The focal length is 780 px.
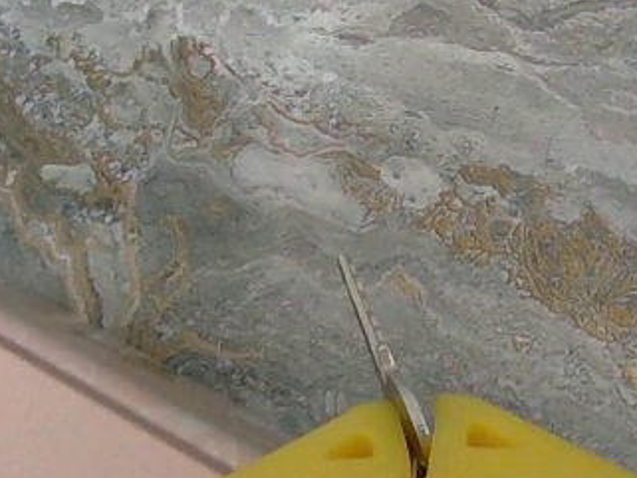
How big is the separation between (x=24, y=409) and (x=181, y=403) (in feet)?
0.121

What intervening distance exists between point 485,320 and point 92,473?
0.320ft

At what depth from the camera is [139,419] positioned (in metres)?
0.194

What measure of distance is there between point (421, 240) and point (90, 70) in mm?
108

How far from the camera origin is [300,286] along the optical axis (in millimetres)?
199

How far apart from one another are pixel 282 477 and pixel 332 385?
0.115 meters

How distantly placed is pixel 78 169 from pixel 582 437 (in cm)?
14.8

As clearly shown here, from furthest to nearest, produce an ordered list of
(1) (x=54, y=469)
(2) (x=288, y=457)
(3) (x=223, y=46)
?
(3) (x=223, y=46), (1) (x=54, y=469), (2) (x=288, y=457)

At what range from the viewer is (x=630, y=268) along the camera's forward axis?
0.606 ft

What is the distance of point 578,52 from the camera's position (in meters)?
0.201

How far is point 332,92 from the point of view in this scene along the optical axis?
0.211m

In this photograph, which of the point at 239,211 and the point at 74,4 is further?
the point at 74,4

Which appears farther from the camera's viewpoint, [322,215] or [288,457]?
[322,215]

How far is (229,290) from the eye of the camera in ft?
0.664

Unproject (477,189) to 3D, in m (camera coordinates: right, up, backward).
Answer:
(0.041, 0.013, -0.197)

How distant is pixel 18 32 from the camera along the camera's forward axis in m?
0.235

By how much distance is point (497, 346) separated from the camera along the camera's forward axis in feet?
0.612

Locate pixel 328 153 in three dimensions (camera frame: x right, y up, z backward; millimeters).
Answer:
(3, 23, -207)

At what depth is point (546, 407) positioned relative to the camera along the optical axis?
18.1cm

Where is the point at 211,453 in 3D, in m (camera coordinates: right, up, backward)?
(-0.024, -0.049, -0.188)

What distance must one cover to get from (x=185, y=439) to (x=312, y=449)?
0.115m

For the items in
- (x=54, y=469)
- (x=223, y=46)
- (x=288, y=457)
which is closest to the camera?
(x=288, y=457)

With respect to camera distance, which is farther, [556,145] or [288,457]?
[556,145]
